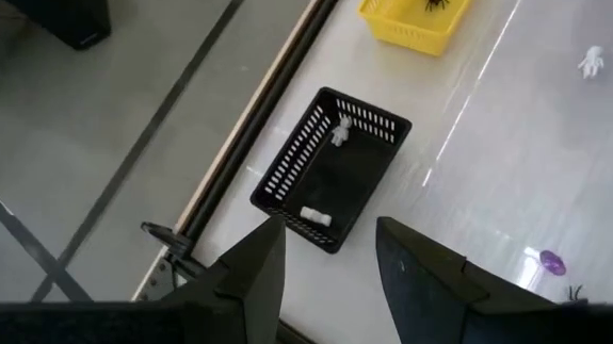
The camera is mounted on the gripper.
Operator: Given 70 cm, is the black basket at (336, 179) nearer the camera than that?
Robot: yes
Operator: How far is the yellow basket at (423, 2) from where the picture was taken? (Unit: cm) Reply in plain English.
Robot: 45.1 cm or so.
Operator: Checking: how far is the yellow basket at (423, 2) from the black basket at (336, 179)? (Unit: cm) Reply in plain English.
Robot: It's about 26.2 cm.
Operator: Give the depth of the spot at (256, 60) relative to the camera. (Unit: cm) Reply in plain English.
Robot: Around 167.9 cm.
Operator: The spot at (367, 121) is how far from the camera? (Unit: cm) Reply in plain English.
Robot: Somewhere near 39.2 cm.
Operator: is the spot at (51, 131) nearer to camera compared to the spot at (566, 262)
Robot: no
